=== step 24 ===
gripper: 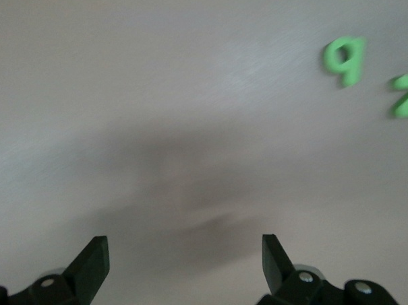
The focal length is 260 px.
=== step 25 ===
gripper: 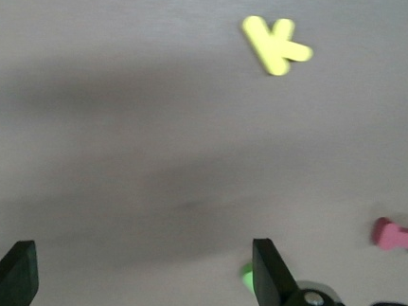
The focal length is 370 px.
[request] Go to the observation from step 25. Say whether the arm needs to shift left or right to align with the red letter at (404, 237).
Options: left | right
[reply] right
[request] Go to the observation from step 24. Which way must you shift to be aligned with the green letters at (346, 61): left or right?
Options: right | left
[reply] right
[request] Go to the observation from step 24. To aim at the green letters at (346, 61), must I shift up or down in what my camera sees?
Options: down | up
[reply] up
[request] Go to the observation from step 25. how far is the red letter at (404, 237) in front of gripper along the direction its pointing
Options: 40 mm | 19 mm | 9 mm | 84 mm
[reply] 40 mm
